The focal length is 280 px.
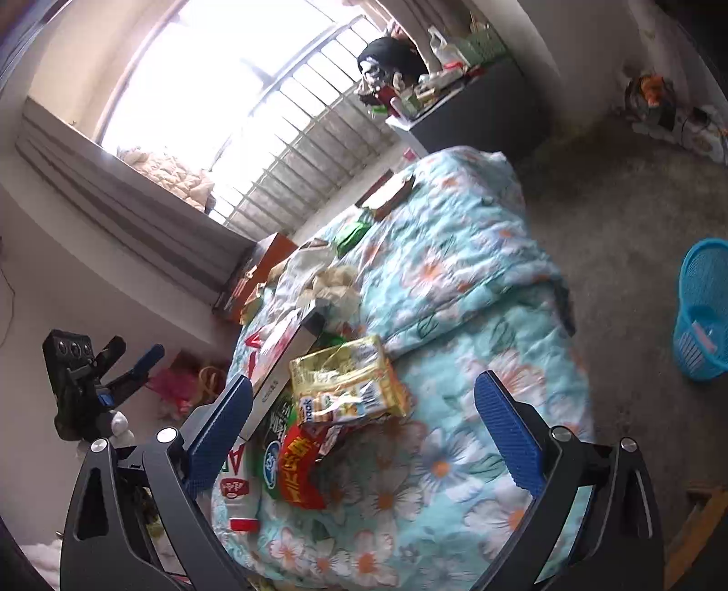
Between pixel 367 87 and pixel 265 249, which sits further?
pixel 367 87

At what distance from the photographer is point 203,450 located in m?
0.068

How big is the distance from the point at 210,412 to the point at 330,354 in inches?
7.63

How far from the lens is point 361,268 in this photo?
390 millimetres

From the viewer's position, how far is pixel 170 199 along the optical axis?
1.135m

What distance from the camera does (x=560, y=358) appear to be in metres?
0.168

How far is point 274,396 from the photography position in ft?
0.996

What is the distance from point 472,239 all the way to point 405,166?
63.12 inches

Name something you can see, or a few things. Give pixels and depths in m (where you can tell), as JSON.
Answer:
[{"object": "blue mesh bin", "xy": [703, 309]}, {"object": "yellow snack packet", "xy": [346, 382], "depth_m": 0.242}, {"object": "concrete floor", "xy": [628, 205]}]

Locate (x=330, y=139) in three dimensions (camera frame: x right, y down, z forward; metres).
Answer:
(-0.250, -1.319, 2.016)

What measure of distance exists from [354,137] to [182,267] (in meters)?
1.643

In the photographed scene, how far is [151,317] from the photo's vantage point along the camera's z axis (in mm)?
1163

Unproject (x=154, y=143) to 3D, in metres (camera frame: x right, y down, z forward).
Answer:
(-1.666, -1.272, 1.537)

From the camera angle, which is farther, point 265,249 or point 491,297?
point 265,249

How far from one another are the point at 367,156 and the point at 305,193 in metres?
0.633

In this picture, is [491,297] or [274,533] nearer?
[491,297]

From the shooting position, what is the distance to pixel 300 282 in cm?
41.2

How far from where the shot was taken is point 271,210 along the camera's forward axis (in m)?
2.397
